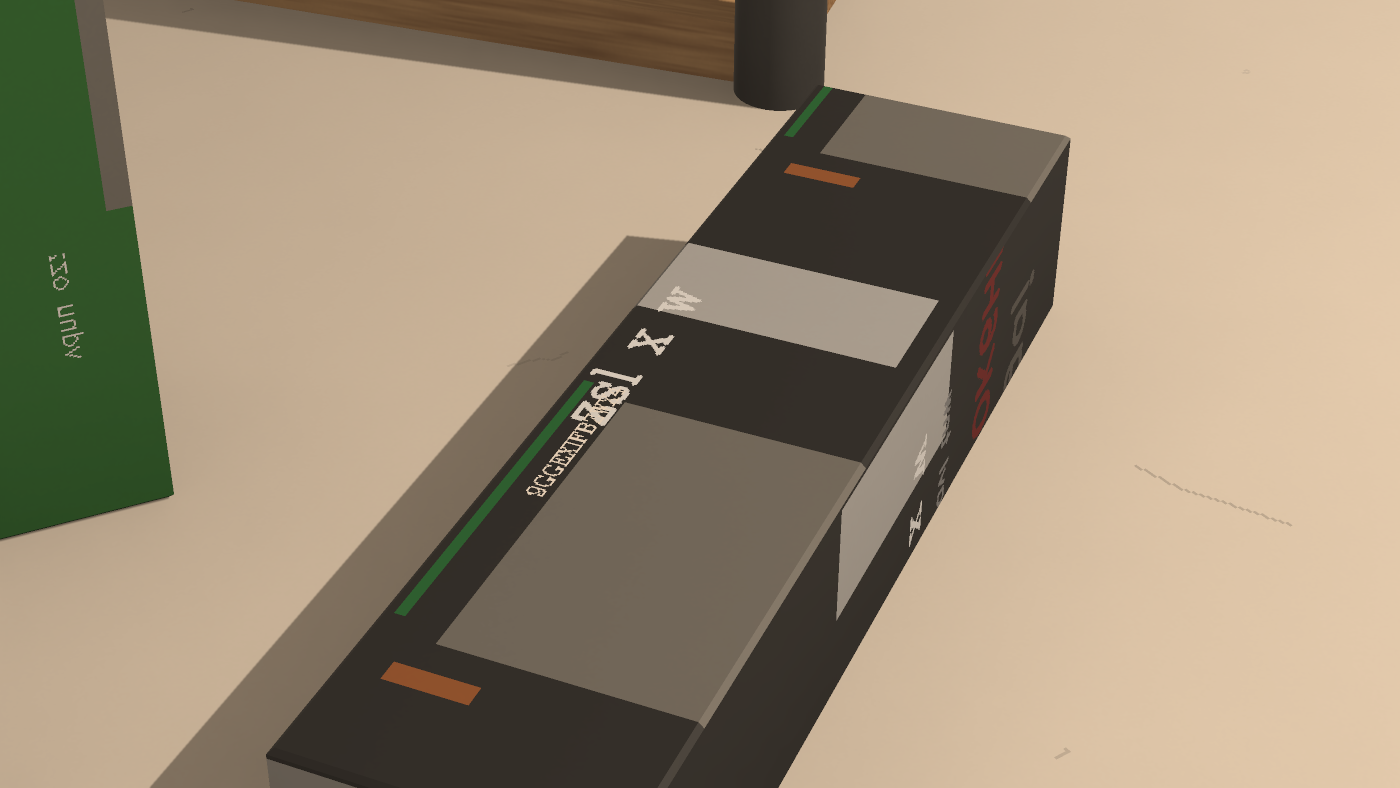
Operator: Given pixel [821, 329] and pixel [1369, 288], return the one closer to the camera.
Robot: Pixel [821, 329].
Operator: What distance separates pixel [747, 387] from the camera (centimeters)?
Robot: Approx. 37 centimetres.
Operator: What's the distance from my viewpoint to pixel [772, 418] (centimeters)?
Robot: Approx. 37 centimetres.
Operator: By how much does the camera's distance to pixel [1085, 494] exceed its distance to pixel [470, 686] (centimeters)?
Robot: Approx. 9 centimetres.
